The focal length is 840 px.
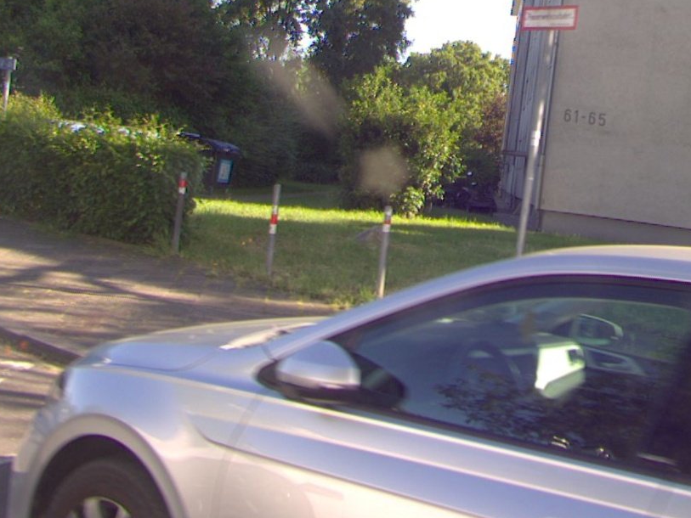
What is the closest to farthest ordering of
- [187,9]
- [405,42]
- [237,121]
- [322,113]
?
[187,9] < [237,121] < [322,113] < [405,42]

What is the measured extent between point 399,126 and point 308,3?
89.4 ft

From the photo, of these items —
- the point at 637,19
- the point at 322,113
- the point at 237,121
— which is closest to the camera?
the point at 637,19

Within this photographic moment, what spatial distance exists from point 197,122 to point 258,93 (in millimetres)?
5361

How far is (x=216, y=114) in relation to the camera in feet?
79.5

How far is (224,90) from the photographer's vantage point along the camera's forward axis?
26.0 m

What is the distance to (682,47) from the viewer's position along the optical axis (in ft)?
62.4

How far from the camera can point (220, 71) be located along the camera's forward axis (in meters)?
23.1

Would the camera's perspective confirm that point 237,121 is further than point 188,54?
Yes

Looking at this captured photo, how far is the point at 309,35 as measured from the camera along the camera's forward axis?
148 feet

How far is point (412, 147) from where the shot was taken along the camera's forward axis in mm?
19040

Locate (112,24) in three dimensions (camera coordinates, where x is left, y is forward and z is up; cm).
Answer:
(586, 2228, 583)

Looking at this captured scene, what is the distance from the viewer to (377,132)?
19.7 meters

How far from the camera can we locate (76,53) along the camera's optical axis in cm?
2185

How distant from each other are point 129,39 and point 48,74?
2113 millimetres

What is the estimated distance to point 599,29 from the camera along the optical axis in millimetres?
19321

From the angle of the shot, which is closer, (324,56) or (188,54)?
(188,54)

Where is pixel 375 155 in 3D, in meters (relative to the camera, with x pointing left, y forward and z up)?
(-0.73, 19.77, 2.34)

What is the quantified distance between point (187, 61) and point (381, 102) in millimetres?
6949

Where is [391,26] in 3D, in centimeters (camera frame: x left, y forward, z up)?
(-304, 5420, 1463)

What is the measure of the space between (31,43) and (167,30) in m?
3.38

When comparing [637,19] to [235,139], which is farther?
[235,139]

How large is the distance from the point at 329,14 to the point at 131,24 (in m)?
23.6
